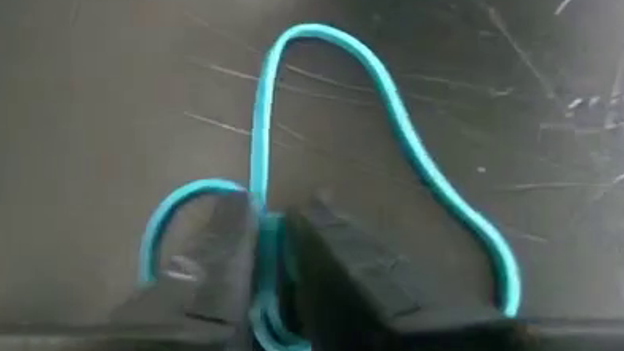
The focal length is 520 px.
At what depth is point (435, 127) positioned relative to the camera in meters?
0.113

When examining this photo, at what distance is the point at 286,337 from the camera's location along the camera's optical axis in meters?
0.099

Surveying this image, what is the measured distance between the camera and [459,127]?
0.114 metres

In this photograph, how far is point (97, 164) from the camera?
9.7cm

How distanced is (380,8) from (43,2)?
7.5cm

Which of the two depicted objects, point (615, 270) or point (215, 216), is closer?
point (215, 216)

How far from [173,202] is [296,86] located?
35 mm

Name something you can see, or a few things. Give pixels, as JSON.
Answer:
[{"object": "teal rubber band", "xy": [407, 132]}]

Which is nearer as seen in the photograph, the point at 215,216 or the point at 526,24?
the point at 215,216

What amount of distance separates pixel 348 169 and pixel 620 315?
59mm

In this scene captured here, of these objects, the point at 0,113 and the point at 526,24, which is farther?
the point at 526,24

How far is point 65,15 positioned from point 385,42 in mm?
70

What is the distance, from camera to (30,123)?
0.096 metres

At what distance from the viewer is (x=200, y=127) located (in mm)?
103

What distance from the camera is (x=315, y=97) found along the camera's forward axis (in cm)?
11.0

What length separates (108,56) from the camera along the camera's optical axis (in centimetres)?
10.3

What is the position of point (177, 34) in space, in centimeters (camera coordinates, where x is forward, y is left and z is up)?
(10.6, 2.9, 3.1)

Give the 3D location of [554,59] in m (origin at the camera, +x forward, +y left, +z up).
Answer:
(0.123, -0.054, 0.026)
